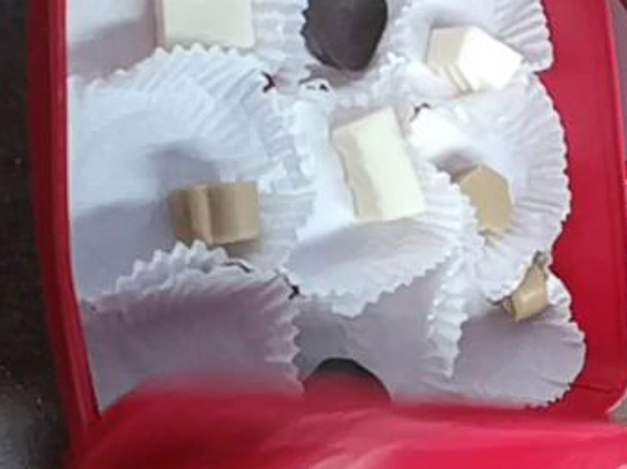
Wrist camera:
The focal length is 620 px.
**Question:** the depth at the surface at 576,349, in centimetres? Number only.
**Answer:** 22.1

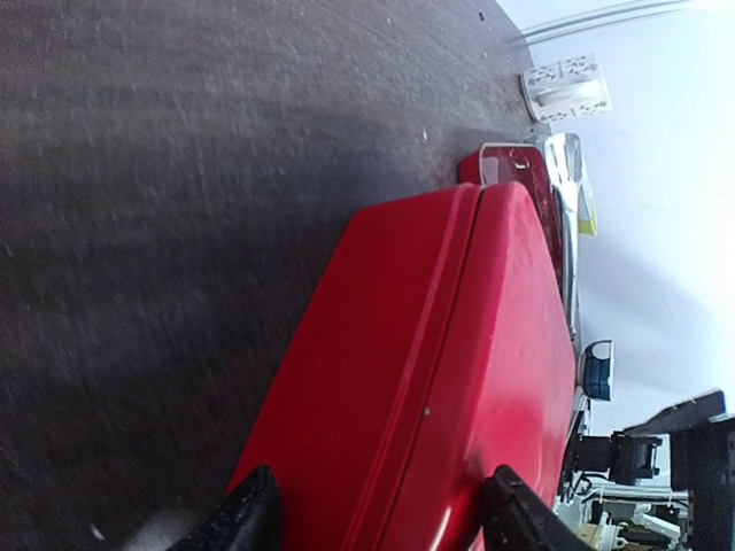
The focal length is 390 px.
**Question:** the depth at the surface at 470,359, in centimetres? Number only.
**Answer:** 9.4

